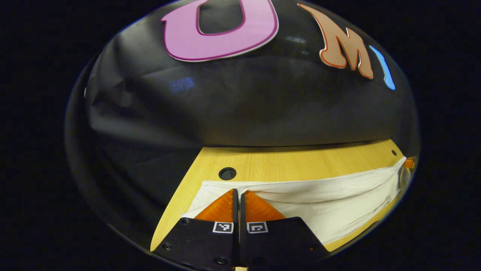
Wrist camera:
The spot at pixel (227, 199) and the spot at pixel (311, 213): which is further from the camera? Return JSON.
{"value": "spot at pixel (311, 213)"}

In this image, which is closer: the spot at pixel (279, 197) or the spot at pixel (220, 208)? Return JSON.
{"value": "spot at pixel (220, 208)"}

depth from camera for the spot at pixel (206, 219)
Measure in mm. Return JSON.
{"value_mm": 77}

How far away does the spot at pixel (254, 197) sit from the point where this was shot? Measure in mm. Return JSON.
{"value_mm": 116}

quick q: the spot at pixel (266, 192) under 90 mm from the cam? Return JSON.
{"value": false}

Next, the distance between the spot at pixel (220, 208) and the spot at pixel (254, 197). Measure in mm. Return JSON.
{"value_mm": 40}

